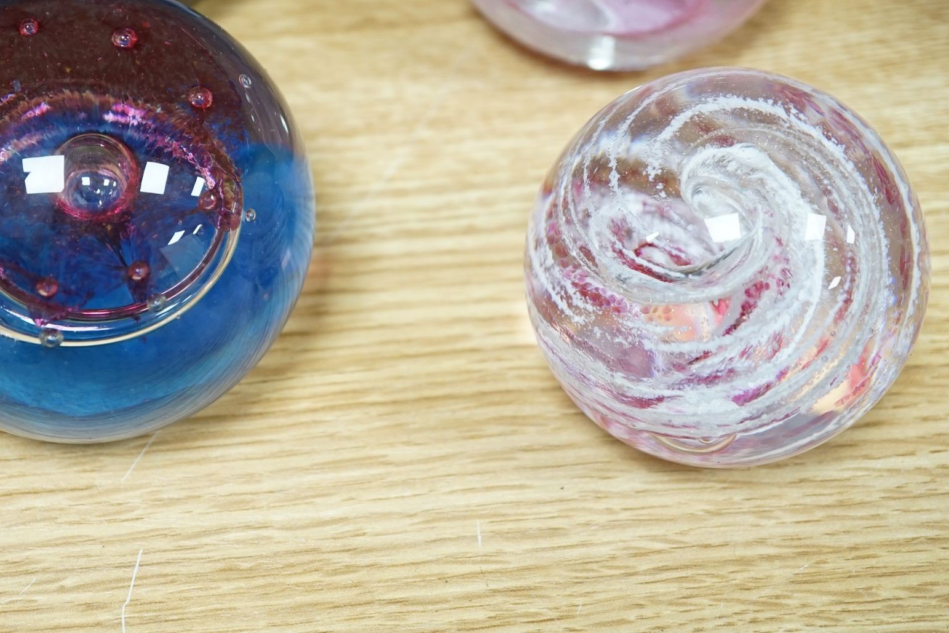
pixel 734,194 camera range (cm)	35.4
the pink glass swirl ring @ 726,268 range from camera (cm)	35.0
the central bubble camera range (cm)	34.5
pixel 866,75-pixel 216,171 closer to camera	pixel 216,171
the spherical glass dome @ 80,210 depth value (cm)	34.5
